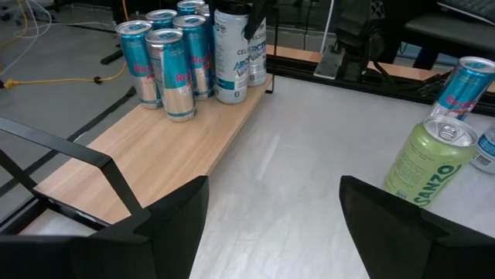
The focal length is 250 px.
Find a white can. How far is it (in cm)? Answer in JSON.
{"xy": [229, 20], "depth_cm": 34.9}
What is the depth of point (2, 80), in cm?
232.2
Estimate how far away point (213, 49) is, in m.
0.412
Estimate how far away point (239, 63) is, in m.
0.392
